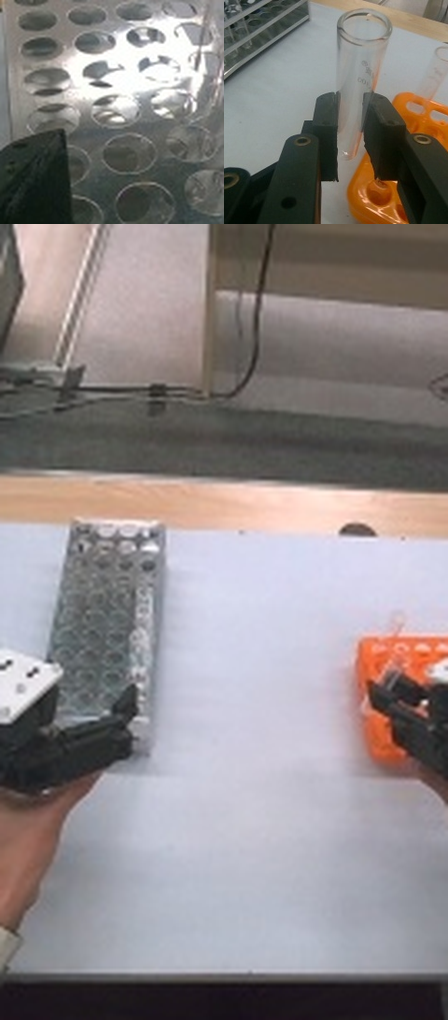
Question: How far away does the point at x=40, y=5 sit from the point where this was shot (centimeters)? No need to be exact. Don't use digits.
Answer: Twenty-four centimetres.

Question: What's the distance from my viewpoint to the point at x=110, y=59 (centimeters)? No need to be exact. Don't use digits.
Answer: Twenty-one centimetres.

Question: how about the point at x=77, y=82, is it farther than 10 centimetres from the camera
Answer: Yes.

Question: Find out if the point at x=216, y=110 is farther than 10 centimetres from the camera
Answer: Yes.

